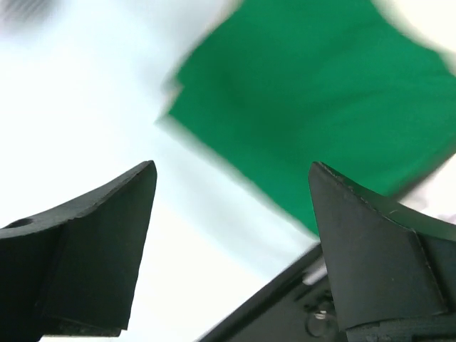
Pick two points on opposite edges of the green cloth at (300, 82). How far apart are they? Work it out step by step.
Actual span: about 24.6 cm
Edges: (227, 21), (415, 177)
Span in the image = sqrt((415 - 227)^2 + (177 - 21)^2) = 244 px
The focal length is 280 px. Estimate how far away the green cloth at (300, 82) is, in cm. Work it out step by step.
Depth = focal length * actual span / span in the image = 280 * 24.6 / 244 = 28.2 cm
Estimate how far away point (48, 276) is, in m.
0.067
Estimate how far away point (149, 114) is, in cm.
33.5
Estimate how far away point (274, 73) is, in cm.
28.0
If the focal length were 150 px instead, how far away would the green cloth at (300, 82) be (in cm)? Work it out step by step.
Depth = focal length * actual span / span in the image = 150 * 24.6 / 244 = 15.1 cm
